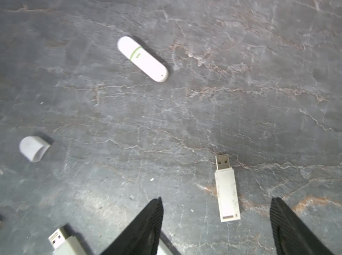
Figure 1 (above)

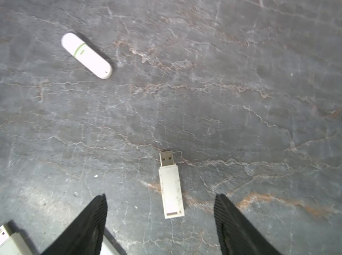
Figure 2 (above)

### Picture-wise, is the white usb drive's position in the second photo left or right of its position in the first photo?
left

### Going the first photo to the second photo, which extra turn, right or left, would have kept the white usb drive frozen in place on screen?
left

